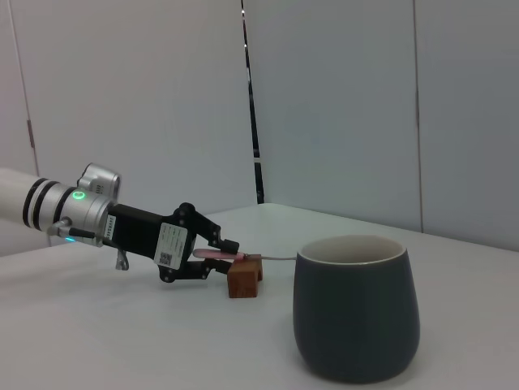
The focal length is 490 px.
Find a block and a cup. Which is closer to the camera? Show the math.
Block: pixel (246, 272), depth ≈ 54.7 cm
Cup: pixel (358, 321), depth ≈ 34.8 cm
Comparison: 34.8 < 54.7
Answer: cup
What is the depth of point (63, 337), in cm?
48.3
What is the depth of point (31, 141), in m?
0.83
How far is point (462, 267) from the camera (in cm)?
58.8
